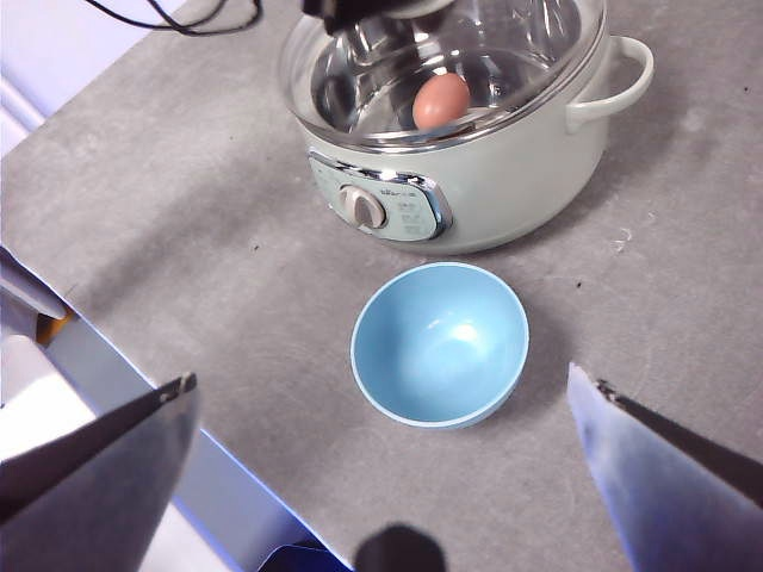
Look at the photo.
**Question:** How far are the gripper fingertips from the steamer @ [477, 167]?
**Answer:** approx 0.248 meters

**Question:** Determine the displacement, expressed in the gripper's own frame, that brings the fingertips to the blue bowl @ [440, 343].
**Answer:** Go 0.038 meters right, 0.115 meters down and 0.245 meters forward.

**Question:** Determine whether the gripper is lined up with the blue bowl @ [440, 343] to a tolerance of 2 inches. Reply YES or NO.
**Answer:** NO.

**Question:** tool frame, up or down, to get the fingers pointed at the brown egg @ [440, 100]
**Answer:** In gripper coordinates, pointing straight at the brown egg @ [440, 100] requires the gripper to move up.

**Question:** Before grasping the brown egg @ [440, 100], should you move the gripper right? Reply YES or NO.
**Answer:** YES.

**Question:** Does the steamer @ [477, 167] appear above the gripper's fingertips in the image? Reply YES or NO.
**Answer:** YES.

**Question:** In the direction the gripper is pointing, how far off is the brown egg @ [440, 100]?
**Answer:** The brown egg @ [440, 100] is 0.347 meters ahead.

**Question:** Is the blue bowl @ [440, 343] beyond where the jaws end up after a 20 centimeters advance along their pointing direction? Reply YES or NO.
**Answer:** YES.

